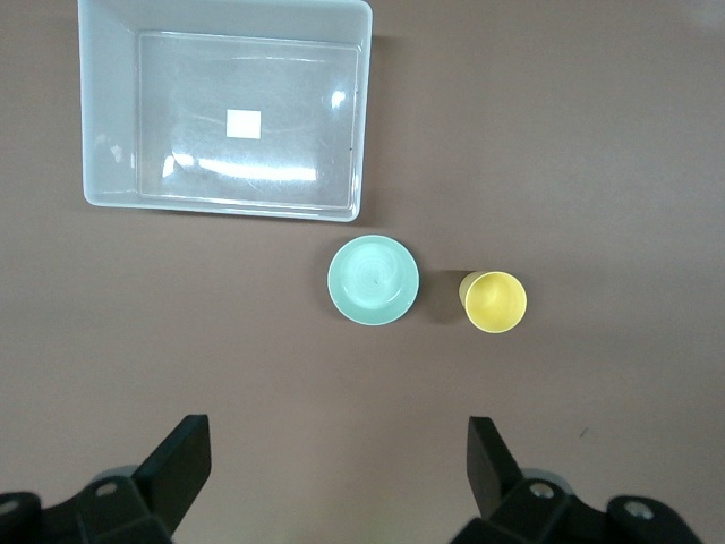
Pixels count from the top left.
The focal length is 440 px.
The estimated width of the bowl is 12.5 cm.
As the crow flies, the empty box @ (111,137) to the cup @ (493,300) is 53.0 cm.
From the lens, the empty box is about 54.1 cm away.
